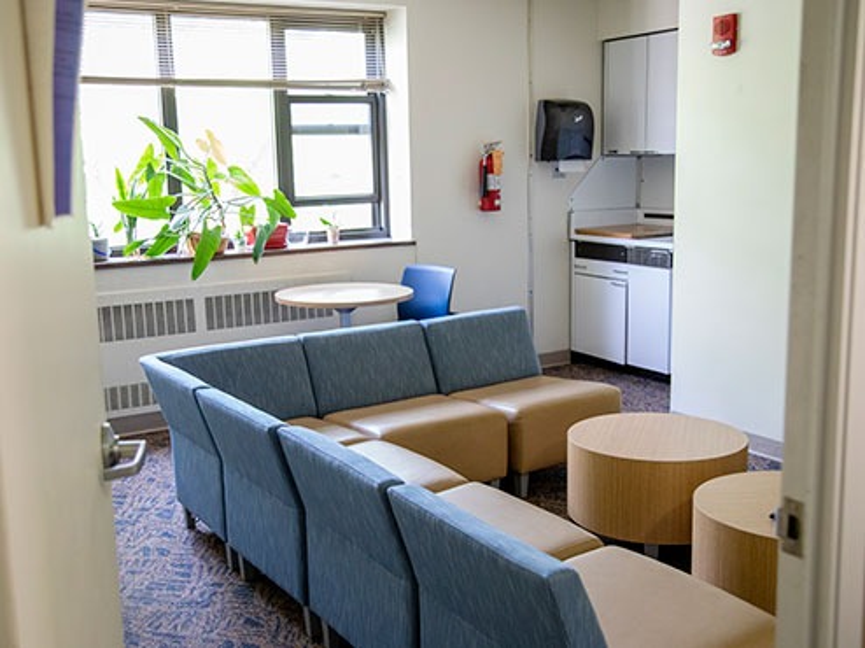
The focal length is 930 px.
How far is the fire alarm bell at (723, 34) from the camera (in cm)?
449.0
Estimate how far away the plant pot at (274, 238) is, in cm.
563.7
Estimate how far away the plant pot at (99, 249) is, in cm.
512.5
